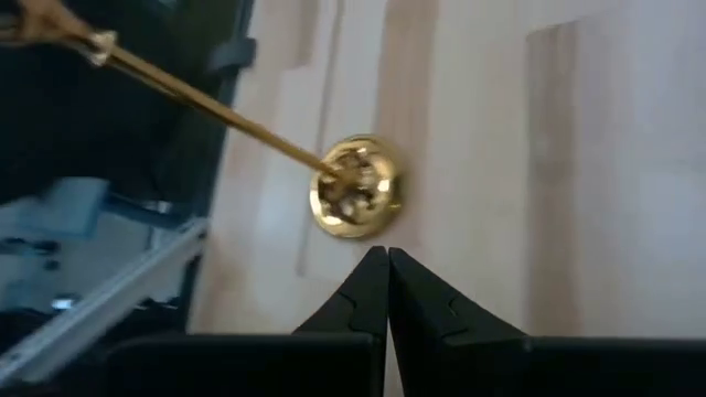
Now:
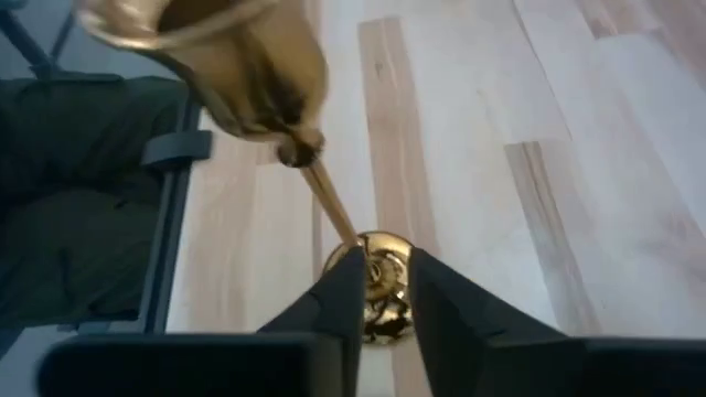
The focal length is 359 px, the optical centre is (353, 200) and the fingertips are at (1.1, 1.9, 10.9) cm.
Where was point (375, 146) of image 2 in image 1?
[386, 43]
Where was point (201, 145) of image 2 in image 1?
[247, 54]
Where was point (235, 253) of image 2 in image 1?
[260, 150]
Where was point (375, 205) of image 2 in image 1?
[373, 107]
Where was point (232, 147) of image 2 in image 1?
[269, 54]
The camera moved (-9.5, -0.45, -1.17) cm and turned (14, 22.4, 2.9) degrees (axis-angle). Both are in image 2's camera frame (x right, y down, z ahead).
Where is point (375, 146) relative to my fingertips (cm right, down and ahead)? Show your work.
In image 1: (386, 43)
Lens distortion: small
With the camera's turn undone = (386, 43) rotated by (-14, -22.4, -2.9) degrees = (239, 138)
Disparity in x = 239 - 375 = -136 px
Pixels from centre = 239 - 353 = -114 px
Depth = (focal length * move right - pixels from centre * move ahead) / disparity = (359 * (-9.5) - (-114) * (-1.17)) / (-136) = (-3410.5 - 133.38) / (-136) = -3543.88 / (-136) = 26.1 cm
Right of the camera = (x - centre x) * depth / focal length = (375 - 353) * 26.1 / 359 = 1.6 cm
Down from the camera = (y - centre y) * depth / focal length = (146 - 200) * 26.1 / 359 = -3.9 cm
From the fingertips = (right, down, depth) - fingertips = (1.6, -3.9, 26.1) - (1.1, 1.9, 10.9) = (0.5, -5.8, 15.2) cm
Would closing now pinch that exact spot? no
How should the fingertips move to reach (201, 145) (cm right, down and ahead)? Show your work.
In image 1: (247, 54)
Lens distortion: small
With the camera's turn undone = (247, 54) rotated by (-14, -22.4, -2.9) degrees = (73, 139)
Disparity in x = 73 - 201 = -128 px
Pixels from centre = 73 - 353 = -280 px
Depth = (focal length * move right - pixels from centre * move ahead) / disparity = (359 * (-9.5) - (-280) * (-1.17)) / (-128) = (-3410.5 - 327.6) / (-128) = -3738.1 / (-128) = 29.2 cm
Right of the camera = (x - centre x) * depth / focal length = (201 - 353) * 29.2 / 359 = -12.4 cm
Down from the camera = (y - centre y) * depth / focal length = (145 - 200) * 29.2 / 359 = -4.5 cm
From the fingertips = (right, down, depth) - fingertips = (-12.4, -4.5, 29.2) - (1.1, 1.9, 10.9) = (-13.5, -6.4, 18.3) cm
Would closing now pinch that exact spot? no
